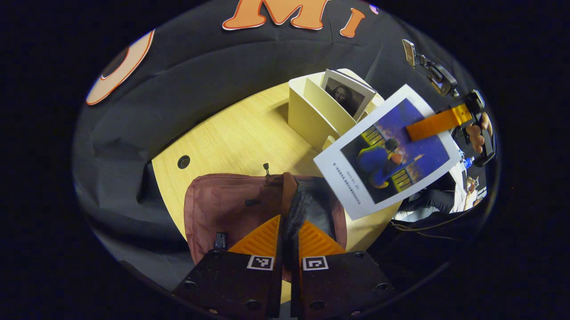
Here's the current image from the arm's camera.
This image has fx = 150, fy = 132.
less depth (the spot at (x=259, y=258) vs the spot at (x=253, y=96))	spot at (x=259, y=258)
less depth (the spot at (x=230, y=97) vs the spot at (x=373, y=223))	spot at (x=373, y=223)
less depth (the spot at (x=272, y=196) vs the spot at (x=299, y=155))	spot at (x=272, y=196)
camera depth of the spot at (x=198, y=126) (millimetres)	490
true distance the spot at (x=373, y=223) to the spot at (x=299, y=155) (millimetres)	363
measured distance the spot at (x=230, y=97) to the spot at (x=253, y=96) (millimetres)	144
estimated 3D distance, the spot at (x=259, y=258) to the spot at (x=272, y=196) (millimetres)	253
